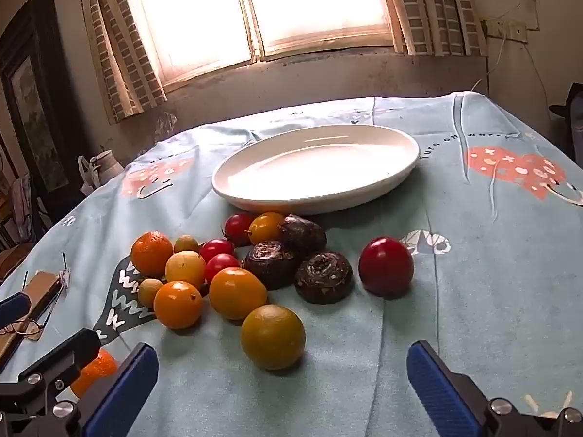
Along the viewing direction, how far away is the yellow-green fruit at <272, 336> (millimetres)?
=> 163
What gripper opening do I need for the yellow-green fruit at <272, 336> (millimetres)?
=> 40
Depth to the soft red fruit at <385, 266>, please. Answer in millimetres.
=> 186
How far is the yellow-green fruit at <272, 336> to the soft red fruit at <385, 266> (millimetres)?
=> 85
